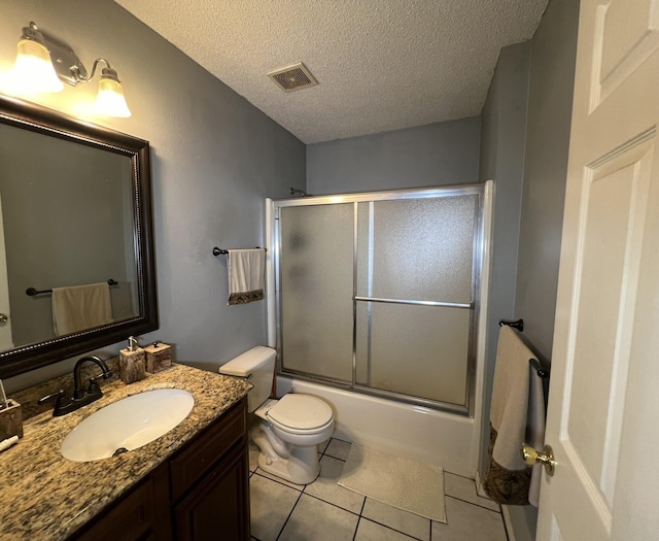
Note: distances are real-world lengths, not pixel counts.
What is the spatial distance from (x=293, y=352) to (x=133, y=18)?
2228 millimetres

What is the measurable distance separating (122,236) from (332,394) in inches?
67.8

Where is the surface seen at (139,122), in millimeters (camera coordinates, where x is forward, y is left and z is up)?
(1282, 890, 695)

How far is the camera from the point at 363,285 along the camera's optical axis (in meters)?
2.06

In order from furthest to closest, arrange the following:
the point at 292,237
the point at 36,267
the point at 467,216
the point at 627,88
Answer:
the point at 292,237, the point at 467,216, the point at 36,267, the point at 627,88

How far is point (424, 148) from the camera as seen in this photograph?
7.67ft

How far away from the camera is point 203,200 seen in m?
1.62

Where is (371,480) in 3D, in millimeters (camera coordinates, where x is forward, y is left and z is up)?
(1740, -265, -1336)

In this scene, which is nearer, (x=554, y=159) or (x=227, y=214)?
(x=554, y=159)

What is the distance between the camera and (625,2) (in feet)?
1.54

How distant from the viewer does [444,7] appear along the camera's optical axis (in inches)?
46.5

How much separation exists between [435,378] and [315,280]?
1.13 meters

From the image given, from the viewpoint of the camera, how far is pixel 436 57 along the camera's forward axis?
4.84ft

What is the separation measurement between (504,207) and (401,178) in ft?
3.67

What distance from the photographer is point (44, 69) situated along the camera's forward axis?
2.83ft

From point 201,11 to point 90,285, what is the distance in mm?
1289

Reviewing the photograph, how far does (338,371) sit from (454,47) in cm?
219

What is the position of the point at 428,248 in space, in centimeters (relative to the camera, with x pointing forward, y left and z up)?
(186, -67, 15)

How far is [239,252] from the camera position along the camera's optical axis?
6.07 feet

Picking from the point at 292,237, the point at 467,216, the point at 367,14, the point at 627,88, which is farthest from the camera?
the point at 292,237

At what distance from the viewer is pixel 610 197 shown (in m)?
0.51

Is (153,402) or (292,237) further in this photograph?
(292,237)

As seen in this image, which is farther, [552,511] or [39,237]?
[39,237]
